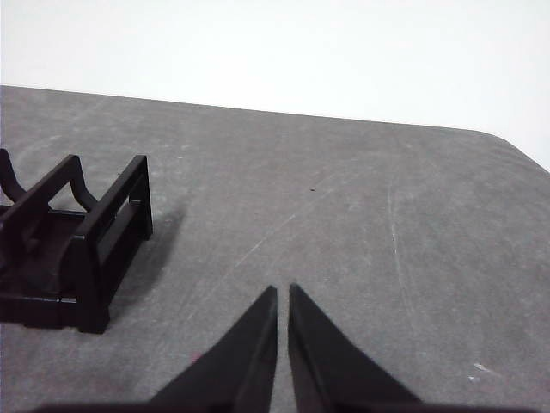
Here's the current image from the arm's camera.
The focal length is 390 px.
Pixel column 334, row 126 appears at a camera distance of 686mm.
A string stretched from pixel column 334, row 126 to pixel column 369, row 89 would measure 92mm.
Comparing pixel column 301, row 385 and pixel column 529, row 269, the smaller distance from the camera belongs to pixel column 301, row 385.
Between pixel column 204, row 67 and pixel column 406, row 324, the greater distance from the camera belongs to pixel column 204, row 67.
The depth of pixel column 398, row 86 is 689mm.
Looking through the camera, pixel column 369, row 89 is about 694mm away.
